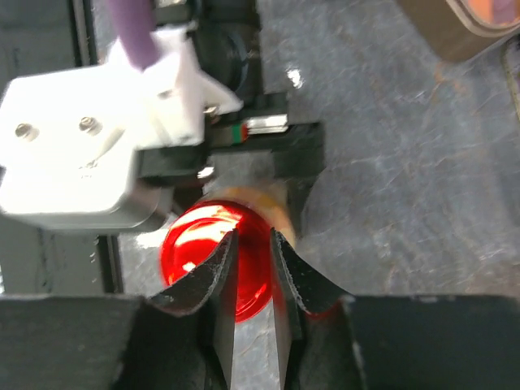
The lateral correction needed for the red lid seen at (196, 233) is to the left.
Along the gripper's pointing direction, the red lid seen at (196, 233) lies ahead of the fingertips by 0.7 cm.
